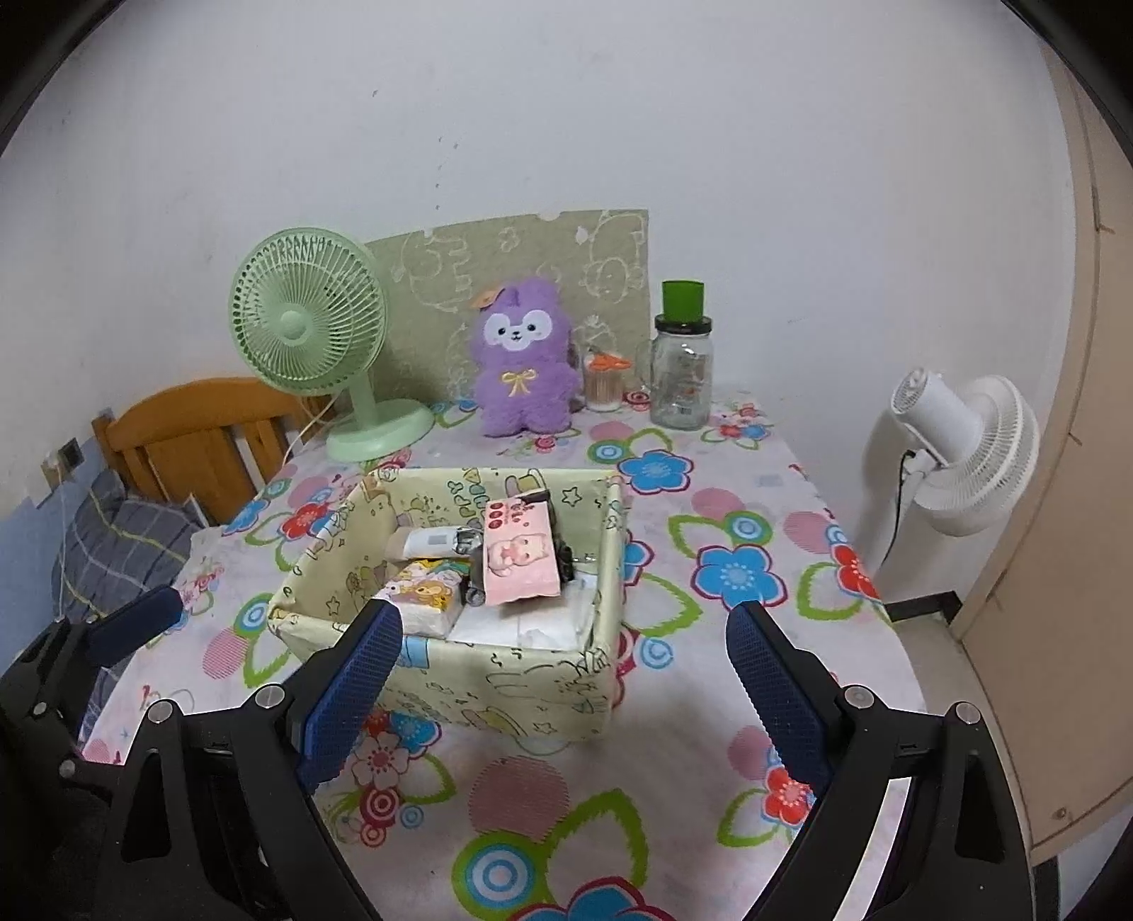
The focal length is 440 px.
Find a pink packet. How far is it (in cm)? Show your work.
Pixel: (521, 567)
Opposite edges: (484, 554), (553, 544)
Size in pixels = sqrt((553 - 484)^2 + (554 - 544)^2) = 70 px
Real size: about 3.9 cm
Distance = focal length * real size / size in pixels = 440 * 3.9 / 70 = 24.5 cm
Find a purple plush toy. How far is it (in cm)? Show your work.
Pixel: (521, 337)
Opposite edges: (475, 361), (567, 353)
Size in pixels = sqrt((567 - 475)^2 + (361 - 353)^2) = 92 px
Real size: about 12.1 cm
Distance = focal length * real size / size in pixels = 440 * 12.1 / 92 = 57.9 cm
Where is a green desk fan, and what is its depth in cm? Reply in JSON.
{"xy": [309, 302], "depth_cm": 38.8}
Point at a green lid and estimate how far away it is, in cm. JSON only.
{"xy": [682, 299], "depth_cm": 45.9}
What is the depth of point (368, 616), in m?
0.099
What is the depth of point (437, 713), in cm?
22.2
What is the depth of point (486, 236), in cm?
54.7
